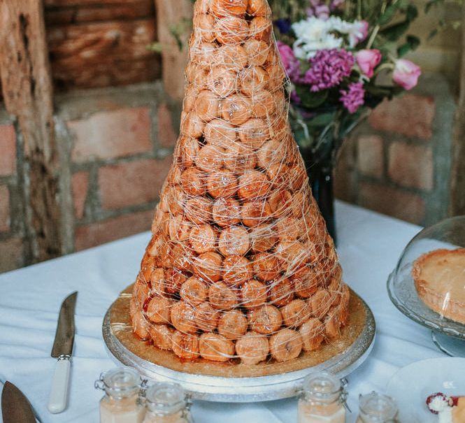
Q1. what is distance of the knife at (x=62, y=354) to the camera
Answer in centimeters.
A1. 141

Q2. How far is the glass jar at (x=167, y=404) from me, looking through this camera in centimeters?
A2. 114

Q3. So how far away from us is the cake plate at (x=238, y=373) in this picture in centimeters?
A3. 127

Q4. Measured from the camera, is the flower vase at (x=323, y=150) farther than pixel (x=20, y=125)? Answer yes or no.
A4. no

